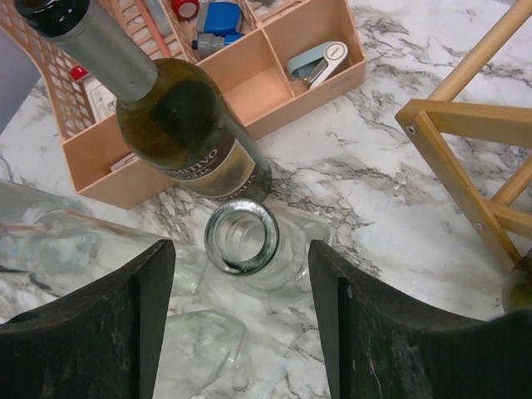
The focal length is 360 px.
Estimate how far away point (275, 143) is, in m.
0.418
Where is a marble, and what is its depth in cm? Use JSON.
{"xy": [355, 176], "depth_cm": 38.7}
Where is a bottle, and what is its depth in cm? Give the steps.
Position in the image: (184, 132)
Edge pixels: (117, 118), (185, 61)
Size in pixels = √((185 − 117)² + (118 − 61)²) = 89 px
Physical size ≈ 5.5 cm
Distance from the camera = focal length × physical size / size in pixels = 360 × 5.5 / 89 = 22.2 cm
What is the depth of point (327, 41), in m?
0.400
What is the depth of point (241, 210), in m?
0.138
